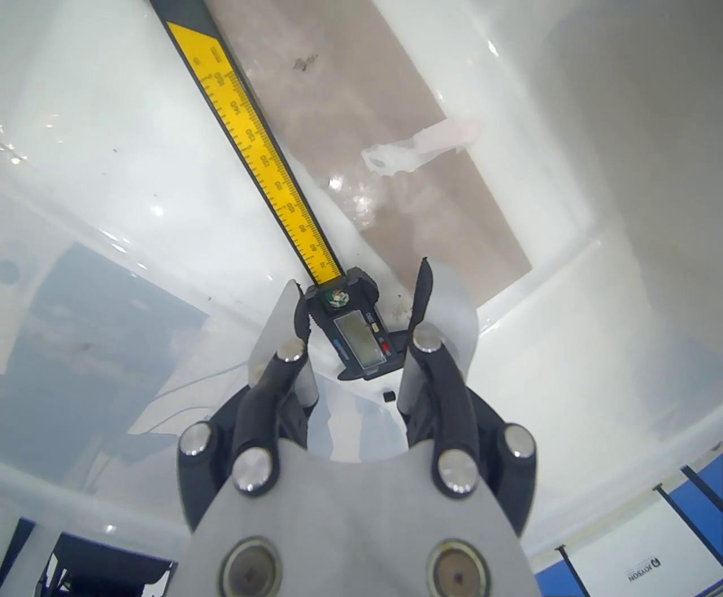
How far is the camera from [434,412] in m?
0.070

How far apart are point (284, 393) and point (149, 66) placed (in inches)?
4.93

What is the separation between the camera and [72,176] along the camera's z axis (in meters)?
0.105

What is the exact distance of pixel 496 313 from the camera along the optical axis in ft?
0.550

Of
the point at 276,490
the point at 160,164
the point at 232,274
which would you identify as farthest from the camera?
the point at 232,274

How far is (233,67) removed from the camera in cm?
8.7

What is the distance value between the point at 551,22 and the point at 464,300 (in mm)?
117

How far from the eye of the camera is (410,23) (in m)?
0.094

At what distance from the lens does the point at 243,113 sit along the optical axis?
9.2 centimetres

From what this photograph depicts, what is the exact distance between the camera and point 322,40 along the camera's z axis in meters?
0.094

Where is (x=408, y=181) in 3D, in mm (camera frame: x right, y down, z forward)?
(22, -48, 122)

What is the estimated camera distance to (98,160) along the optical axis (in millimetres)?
104

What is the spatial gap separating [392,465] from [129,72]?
0.155 metres

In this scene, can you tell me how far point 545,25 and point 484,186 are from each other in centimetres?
6.5

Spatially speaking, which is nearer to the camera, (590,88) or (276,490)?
(276,490)

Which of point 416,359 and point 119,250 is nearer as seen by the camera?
point 416,359

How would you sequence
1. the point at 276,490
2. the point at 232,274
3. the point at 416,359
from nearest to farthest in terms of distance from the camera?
1. the point at 276,490
2. the point at 416,359
3. the point at 232,274

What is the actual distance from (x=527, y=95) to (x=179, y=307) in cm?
19.3

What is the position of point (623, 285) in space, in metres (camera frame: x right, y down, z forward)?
(0.174, -0.002, 0.170)

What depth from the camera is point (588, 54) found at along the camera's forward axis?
104mm

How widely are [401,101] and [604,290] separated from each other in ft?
0.571

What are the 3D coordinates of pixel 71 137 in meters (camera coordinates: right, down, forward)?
(-0.116, -0.061, 0.098)

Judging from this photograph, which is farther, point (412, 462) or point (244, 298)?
point (244, 298)
